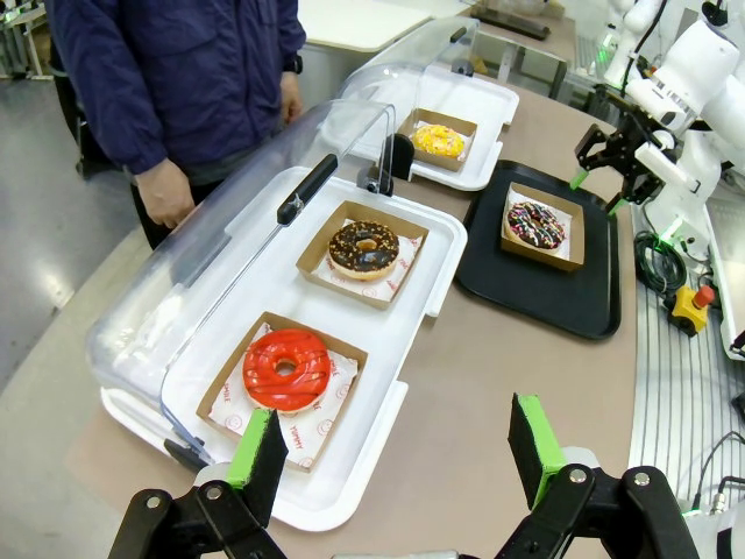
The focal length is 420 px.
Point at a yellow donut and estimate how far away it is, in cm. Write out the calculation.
Position in the image: (433, 139)
Endpoints: (413, 135), (464, 144)
Apparent size = √((464 - 413)² + (144 - 135)²) = 52 px
Real size ≈ 9.2 cm
Distance from the camera = focal length · real size / apparent size = 420 · 9.2 / 52 = 74.3 cm
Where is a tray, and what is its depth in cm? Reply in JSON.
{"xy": [577, 302], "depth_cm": 56.2}
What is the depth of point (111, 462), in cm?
37.2
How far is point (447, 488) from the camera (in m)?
0.40
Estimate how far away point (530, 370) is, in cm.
49.1
